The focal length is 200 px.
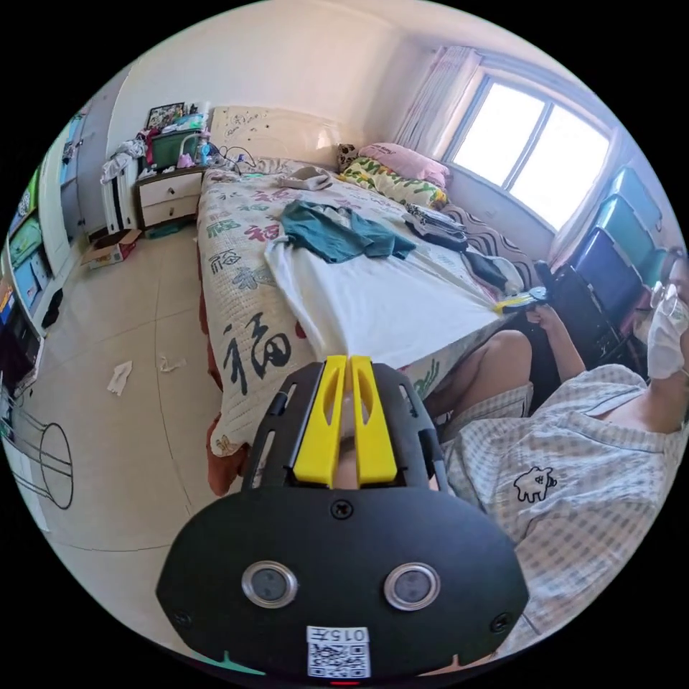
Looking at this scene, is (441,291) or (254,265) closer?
(254,265)

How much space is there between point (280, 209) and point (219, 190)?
1.462 ft

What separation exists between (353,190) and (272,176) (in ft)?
1.744

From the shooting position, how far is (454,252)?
0.793 meters

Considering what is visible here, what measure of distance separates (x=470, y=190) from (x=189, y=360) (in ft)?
7.706

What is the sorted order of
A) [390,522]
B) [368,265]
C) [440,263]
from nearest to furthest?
1. [390,522]
2. [368,265]
3. [440,263]

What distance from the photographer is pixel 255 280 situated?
28.8 centimetres

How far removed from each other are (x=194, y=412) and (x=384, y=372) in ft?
2.356

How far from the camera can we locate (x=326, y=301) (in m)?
0.279

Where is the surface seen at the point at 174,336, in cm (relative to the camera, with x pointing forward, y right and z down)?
(65.5, -72.3, -6.2)

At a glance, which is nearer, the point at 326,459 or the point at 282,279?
the point at 326,459

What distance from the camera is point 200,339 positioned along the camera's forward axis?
690mm

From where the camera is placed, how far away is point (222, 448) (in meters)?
0.222

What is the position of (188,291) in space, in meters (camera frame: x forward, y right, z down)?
(0.799, -0.802, -0.298)

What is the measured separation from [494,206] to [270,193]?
1772 mm

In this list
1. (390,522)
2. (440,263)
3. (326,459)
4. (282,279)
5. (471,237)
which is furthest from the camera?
(471,237)

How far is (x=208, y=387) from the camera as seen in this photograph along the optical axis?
1.985 ft

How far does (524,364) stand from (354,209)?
2.763ft

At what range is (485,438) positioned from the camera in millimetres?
359

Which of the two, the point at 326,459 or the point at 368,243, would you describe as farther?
the point at 368,243

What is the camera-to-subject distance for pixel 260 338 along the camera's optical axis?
23.0 centimetres

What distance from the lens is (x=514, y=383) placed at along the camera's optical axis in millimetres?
447

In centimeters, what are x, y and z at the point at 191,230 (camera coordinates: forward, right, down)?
(111.5, -122.7, -94.6)
